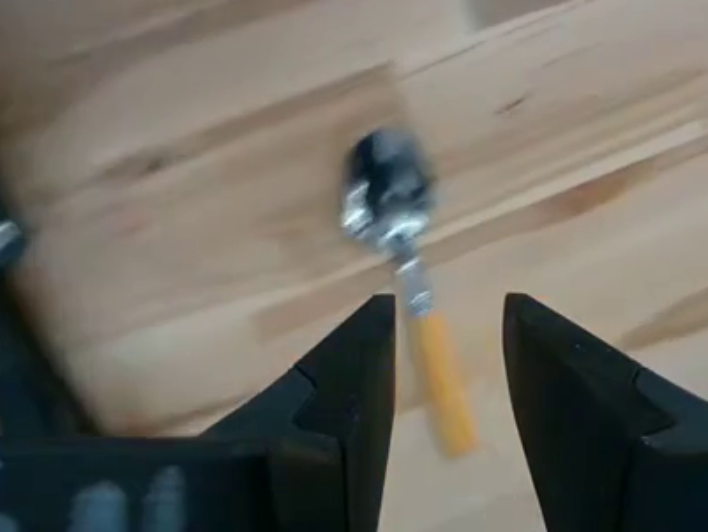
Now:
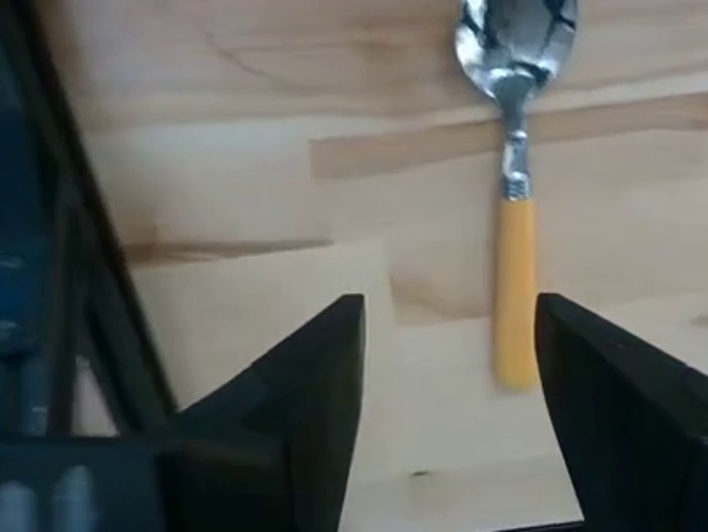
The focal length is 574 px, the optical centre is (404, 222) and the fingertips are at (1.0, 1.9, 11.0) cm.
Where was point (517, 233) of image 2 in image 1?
[432, 336]
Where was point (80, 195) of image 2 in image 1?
[68, 406]
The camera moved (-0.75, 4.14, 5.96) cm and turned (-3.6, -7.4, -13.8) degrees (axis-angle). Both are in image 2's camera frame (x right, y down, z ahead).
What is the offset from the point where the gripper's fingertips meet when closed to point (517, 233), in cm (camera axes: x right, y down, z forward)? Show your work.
In image 1: (432, 336)
Lens distortion: small
With the camera's turn undone = (432, 336) rotated by (3.6, 7.4, 13.8) degrees = (482, 313)
Parallax in y = 313 − 233 = 80 px
Pixels from centre = 313 − 222 = 91 px
Depth = (focal length × move down − pixels from centre × move ahead) ÷ parallax = (574 × 4.14 − 91 × 5.96) ÷ 80 = (2376.36 − 542.36) ÷ 80 = 1834 ÷ 80 = 22.9 cm
Right of the camera = (x − centre x) × depth ÷ focal length = (517 − 404) × 22.9 ÷ 574 = 4.5 cm
Down from the camera = (y − centre y) × depth ÷ focal length = (233 − 222) × 22.9 ÷ 574 = 0.4 cm
Offset = (right, down, depth) − fingertips = (4.5, 0.4, 22.9) − (1.0, 1.9, 11.0) = (3.5, -1.5, 11.9) cm
If I closed now, would that point be between the fingertips? no
